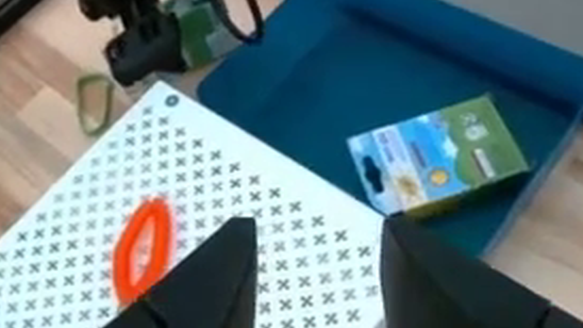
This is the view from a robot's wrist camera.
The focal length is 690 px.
What is the true 3D distance from pixel column 292, row 214 to pixel column 39, row 214?
a) 0.16 meters b) 0.08 meters c) 0.63 meters d) 0.32 meters
-> a
What is the depth value of pixel column 39, row 214?
a) 0.43 meters b) 0.27 meters
-> a
Please tell me the depth of pixel column 105, row 11 as seen from the camera.
a) 0.54 meters b) 1.04 meters
-> a
From where the camera sits, does pixel column 530, row 71 lie nearer than pixel column 292, row 214?
a) No b) Yes
-> a
